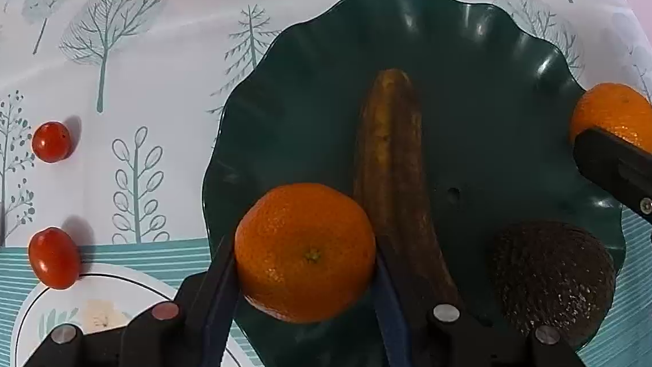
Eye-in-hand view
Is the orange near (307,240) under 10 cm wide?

Yes.

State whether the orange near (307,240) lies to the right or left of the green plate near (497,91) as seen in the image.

Left.

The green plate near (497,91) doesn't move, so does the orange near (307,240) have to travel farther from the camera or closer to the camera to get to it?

Farther.

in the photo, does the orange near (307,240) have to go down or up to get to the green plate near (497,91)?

Up.

